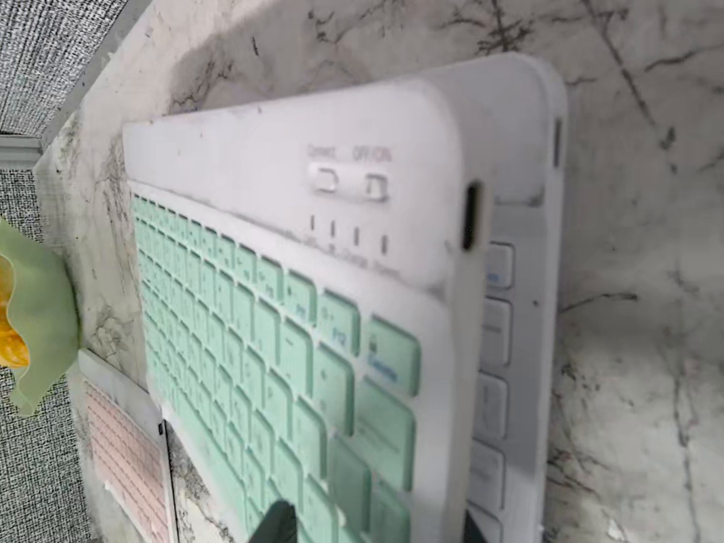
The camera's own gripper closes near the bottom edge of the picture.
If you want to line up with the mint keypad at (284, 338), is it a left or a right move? Hmm, left.
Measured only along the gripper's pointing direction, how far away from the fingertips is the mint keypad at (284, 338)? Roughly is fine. 0.03m.
